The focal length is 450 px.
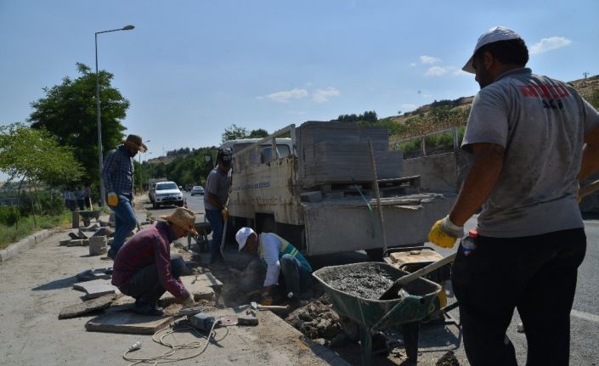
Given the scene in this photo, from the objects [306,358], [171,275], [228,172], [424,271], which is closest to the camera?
[424,271]

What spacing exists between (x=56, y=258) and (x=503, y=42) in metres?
8.53

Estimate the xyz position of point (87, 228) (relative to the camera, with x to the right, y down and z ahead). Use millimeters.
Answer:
(-6038, 1285, 12812)

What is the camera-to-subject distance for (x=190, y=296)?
451 cm

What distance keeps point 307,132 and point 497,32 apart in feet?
12.9

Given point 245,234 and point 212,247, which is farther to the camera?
point 212,247

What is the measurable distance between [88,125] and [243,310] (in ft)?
93.5

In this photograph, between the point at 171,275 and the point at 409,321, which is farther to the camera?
the point at 171,275

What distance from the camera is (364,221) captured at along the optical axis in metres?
5.52

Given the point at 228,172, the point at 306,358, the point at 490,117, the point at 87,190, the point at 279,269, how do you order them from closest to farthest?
the point at 490,117 → the point at 306,358 → the point at 279,269 → the point at 228,172 → the point at 87,190

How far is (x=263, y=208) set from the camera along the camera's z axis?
22.9 feet

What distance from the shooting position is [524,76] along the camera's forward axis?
2096mm

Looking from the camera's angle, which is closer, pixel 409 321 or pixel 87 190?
pixel 409 321

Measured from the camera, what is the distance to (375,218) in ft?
18.3

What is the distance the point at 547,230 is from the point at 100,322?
12.5 ft

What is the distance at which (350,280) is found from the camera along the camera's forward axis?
3.94 metres

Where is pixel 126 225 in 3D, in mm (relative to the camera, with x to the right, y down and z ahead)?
(-2481, 608, 6426)

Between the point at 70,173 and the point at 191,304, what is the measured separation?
18977mm

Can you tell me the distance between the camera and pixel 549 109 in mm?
2021

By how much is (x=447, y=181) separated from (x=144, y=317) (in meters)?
4.46

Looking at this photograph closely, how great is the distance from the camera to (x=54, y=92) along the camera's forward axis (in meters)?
30.0

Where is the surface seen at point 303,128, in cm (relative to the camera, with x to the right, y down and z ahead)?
(6, -73, 603)

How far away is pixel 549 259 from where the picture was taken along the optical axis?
6.47ft
